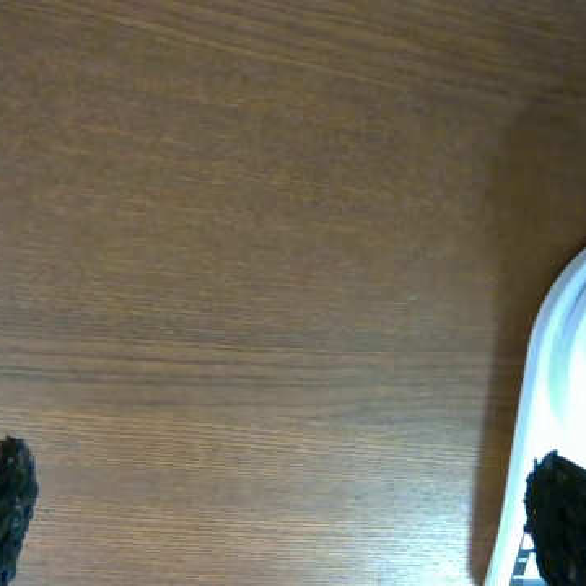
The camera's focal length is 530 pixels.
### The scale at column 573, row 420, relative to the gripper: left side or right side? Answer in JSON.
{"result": "right"}

